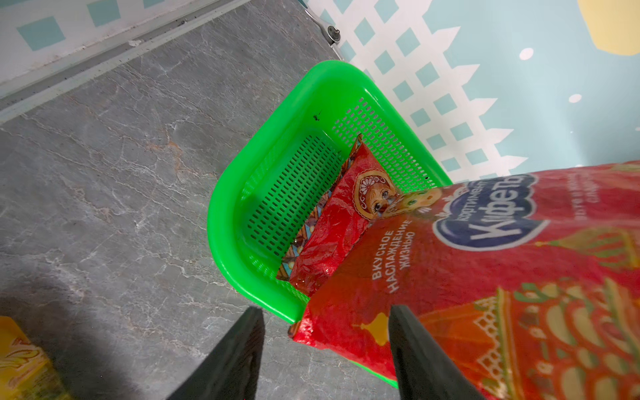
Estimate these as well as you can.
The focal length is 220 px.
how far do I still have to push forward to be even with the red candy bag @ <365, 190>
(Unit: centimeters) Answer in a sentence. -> Only counting the approach direction, the red candy bag @ <365, 190> is forward of the fingertip plane by 22.4cm.
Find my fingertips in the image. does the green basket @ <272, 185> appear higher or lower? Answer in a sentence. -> The green basket @ <272, 185> is higher in the image.
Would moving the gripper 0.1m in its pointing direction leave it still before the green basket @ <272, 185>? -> Yes.
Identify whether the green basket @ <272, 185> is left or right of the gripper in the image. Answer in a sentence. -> The lateral correction needed for the green basket @ <272, 185> is to the left.
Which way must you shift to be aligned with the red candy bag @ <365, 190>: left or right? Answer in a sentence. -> To grasp the red candy bag @ <365, 190>, the jaws have to slide right.
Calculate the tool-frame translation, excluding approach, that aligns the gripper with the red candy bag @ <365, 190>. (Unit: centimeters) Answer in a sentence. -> Aligning the claw with the red candy bag @ <365, 190> in the gripper frame takes 6.1cm to the right and 5.1cm down.
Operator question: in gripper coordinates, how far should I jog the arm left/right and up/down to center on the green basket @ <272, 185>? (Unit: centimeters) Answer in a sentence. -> To line the gripper up with the green basket @ <272, 185> in its own frame, it should move 6.7cm to the left and 3.6cm down.
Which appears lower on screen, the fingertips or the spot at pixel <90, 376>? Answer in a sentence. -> In the camera image, the spot at pixel <90, 376> appears lower than the fingertips.
